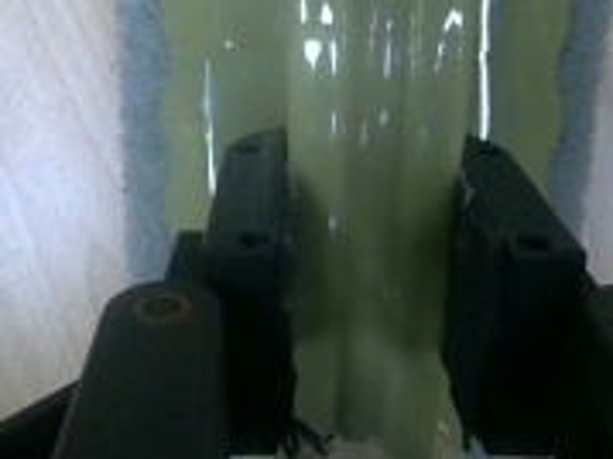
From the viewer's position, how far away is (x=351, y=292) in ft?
0.311

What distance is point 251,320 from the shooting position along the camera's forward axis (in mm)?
79

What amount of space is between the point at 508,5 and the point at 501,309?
0.047 metres

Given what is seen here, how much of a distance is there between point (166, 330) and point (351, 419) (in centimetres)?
3.7

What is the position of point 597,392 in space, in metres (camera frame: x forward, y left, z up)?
(0.071, -0.027, -0.015)

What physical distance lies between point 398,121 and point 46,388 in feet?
0.420

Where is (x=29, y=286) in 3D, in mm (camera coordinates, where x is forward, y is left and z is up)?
(174, 65, -13)

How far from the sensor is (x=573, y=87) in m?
0.132

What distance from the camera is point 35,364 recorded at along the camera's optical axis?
18.0cm

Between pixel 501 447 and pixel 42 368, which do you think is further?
pixel 42 368

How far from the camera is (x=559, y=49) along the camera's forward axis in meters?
0.115

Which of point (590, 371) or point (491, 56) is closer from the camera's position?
point (590, 371)

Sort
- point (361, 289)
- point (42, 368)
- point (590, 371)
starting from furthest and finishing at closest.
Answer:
point (42, 368)
point (361, 289)
point (590, 371)

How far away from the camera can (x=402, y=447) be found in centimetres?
10.0

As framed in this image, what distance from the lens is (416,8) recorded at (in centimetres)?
8.9

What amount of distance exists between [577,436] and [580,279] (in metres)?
0.016

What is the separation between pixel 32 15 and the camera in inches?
6.18

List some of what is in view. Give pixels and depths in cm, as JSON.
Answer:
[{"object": "scrubber", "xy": [364, 94], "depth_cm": 9.0}]
